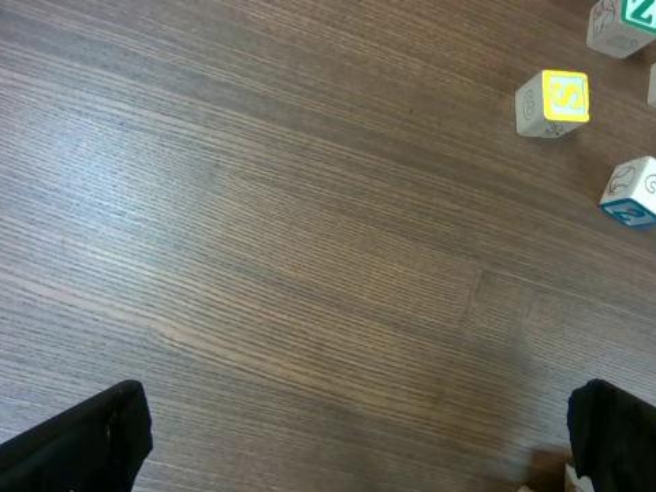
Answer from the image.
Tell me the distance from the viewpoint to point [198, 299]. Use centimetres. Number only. 24.4
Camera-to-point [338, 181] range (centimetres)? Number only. 25.7
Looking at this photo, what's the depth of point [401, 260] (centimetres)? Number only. 25.7
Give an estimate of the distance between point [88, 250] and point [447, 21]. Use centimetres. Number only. 24.8
